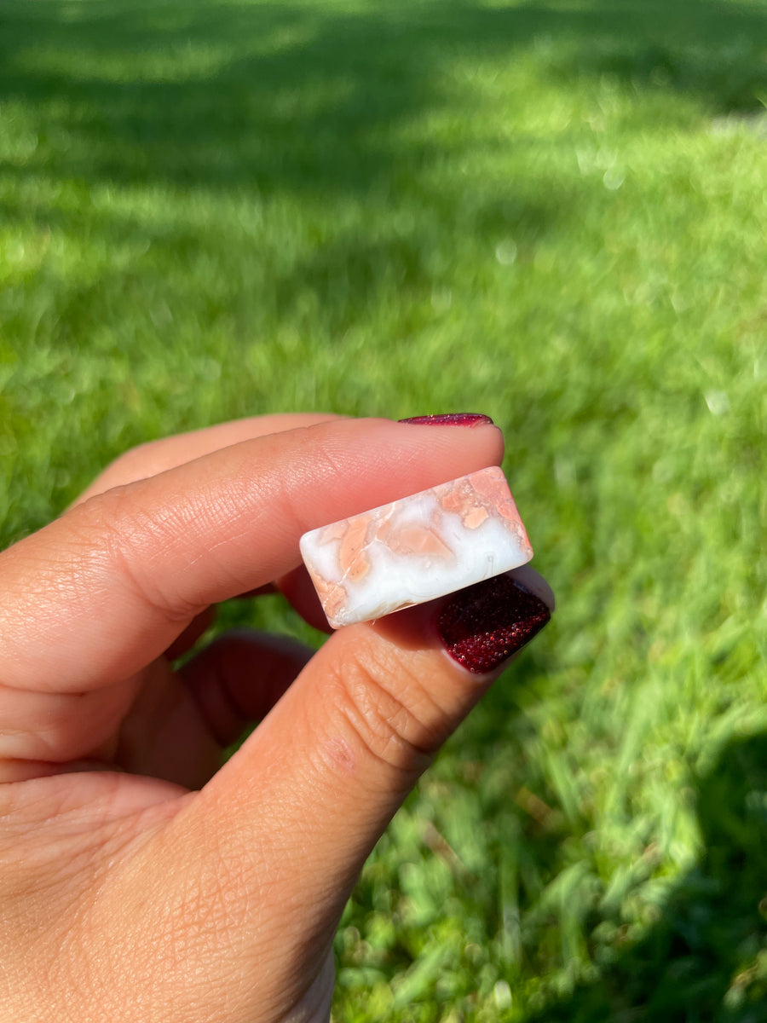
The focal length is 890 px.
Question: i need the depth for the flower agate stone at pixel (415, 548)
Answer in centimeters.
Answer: 12.5

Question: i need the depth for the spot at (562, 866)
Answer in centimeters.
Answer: 17.2

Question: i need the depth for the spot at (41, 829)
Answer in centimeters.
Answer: 13.6

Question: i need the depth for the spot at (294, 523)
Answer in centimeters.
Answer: 15.6

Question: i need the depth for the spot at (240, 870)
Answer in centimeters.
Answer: 13.0

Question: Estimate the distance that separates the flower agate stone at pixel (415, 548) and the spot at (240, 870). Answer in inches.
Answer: 2.1

